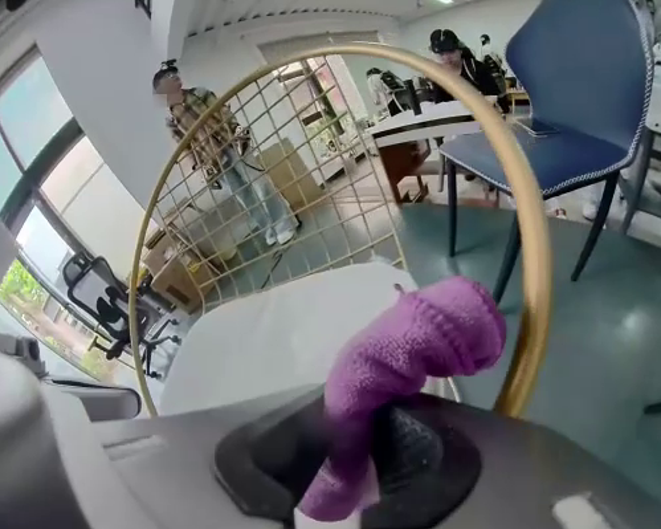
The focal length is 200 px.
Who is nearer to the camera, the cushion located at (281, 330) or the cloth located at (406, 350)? cloth
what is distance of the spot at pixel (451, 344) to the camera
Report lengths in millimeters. 62
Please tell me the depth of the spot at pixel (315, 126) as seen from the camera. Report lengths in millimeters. 3144
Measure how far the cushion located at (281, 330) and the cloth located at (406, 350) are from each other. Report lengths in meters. 0.21
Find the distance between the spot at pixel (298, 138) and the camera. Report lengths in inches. 109
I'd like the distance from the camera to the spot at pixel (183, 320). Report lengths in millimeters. 1762
